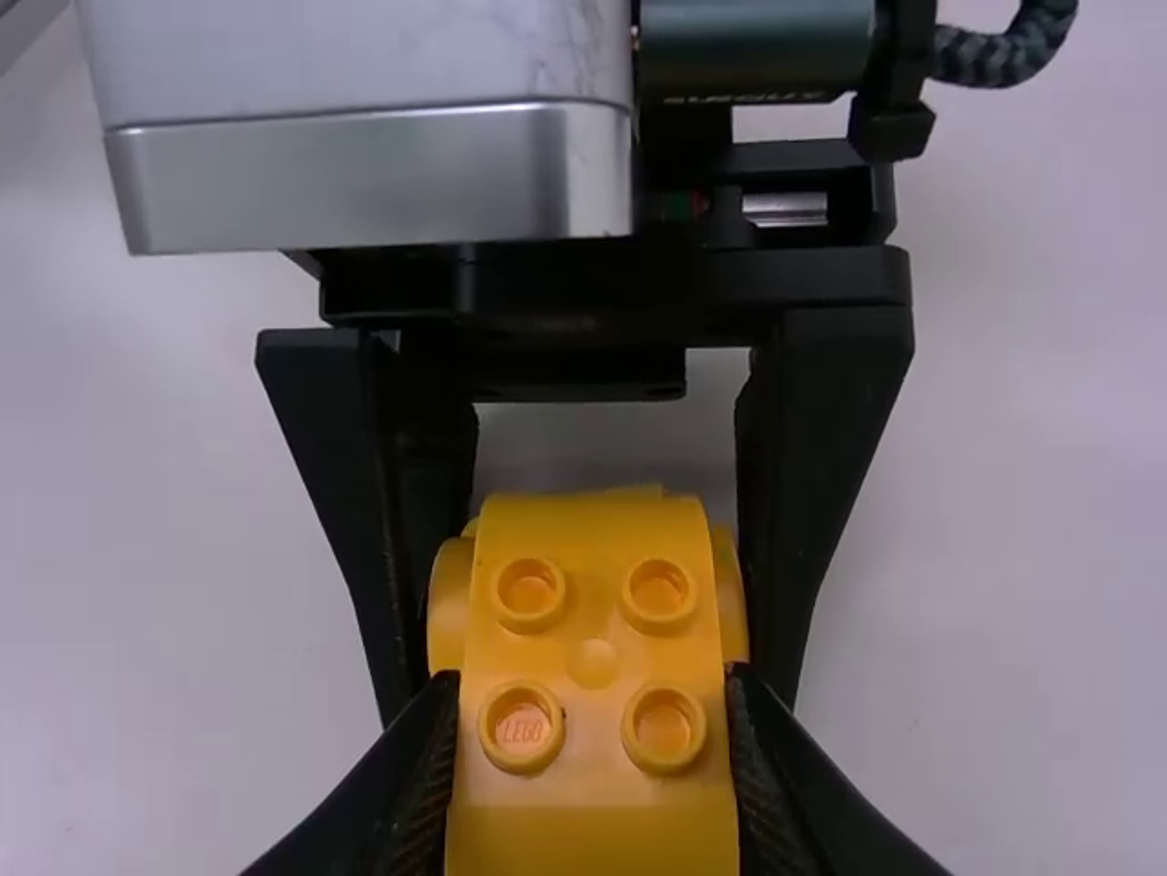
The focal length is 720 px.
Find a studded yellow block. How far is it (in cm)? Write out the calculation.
Location: (589, 612)
Endpoints: (462, 682), (722, 682)
Apparent span = 722 − 462 = 260 px
Actual span ≈ 3.2 cm
Distance = focal length × actual span / apparent span = 720 × 3.2 / 260 = 8.9 cm
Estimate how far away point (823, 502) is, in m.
0.104
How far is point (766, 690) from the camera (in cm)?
8.3
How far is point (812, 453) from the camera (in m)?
0.102
